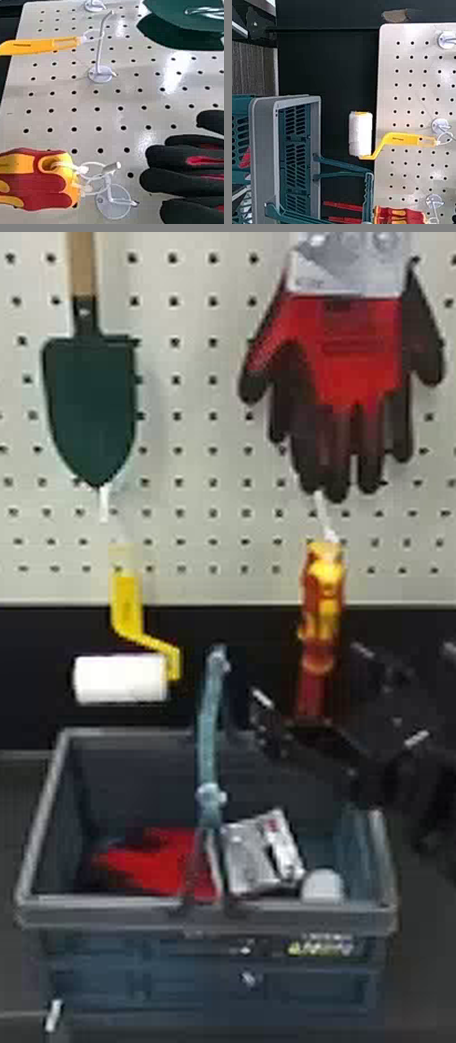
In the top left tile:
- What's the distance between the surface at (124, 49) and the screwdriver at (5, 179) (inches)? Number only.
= 11.4
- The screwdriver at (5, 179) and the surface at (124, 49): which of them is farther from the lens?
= surface at (124, 49)
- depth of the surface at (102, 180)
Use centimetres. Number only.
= 24.9
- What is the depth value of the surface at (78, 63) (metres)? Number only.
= 0.354
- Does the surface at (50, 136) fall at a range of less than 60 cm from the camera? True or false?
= True.
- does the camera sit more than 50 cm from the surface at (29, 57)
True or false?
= False.
